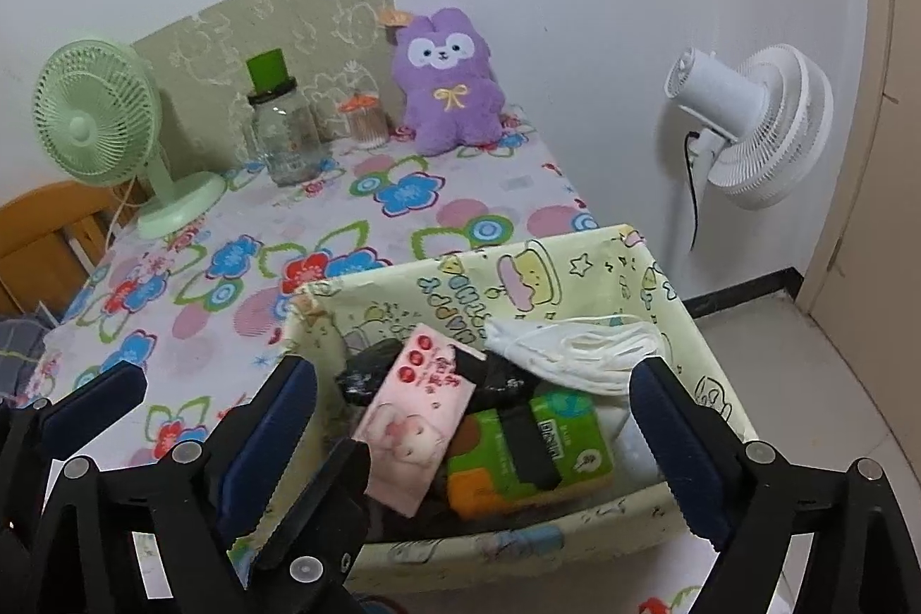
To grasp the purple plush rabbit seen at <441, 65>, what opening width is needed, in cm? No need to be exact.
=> 12 cm
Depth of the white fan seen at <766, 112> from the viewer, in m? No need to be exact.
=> 0.52 m
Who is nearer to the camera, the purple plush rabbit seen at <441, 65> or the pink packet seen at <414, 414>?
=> the pink packet
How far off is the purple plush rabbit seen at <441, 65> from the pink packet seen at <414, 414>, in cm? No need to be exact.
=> 47 cm
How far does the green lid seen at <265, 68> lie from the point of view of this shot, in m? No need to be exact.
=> 0.48 m
